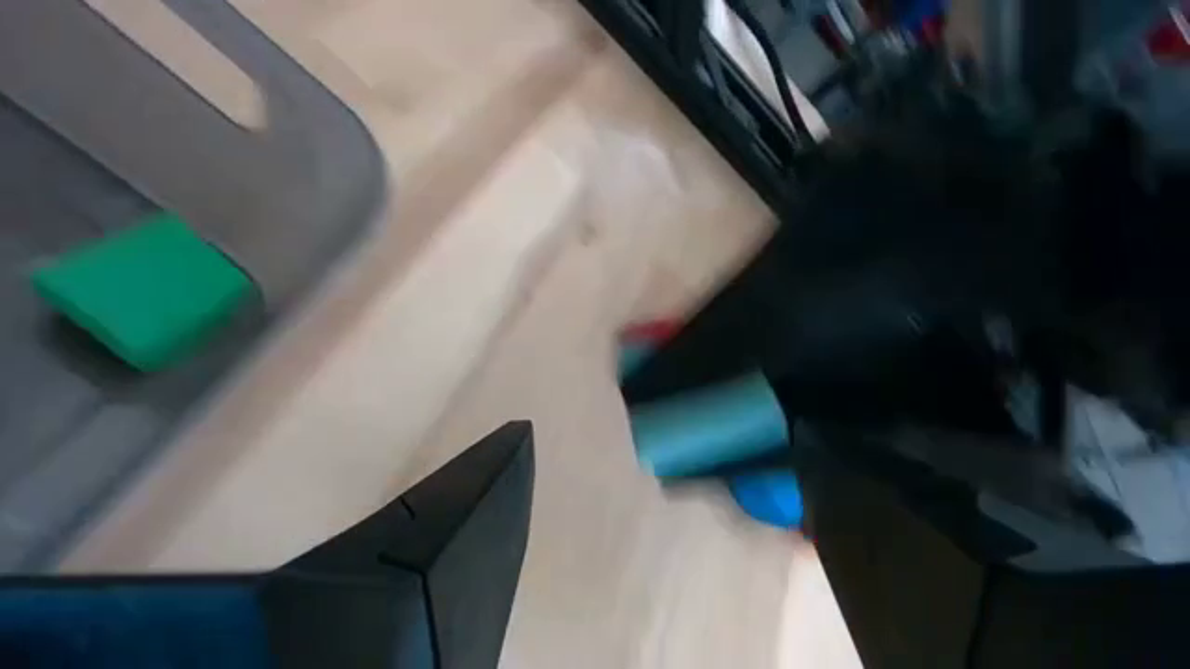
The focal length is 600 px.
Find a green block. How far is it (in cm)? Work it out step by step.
Location: (145, 287)
Edges: (96, 337), (191, 230)
Size in the image = √((191 - 96)² + (337 - 230)²) = 143 px
Actual size ≈ 3.6 cm
Depth = focal length × actual size / size in the image = 600 × 3.6 / 143 = 15.1 cm
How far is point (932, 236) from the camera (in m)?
0.108
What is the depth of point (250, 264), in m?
0.196
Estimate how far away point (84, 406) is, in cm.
15.7
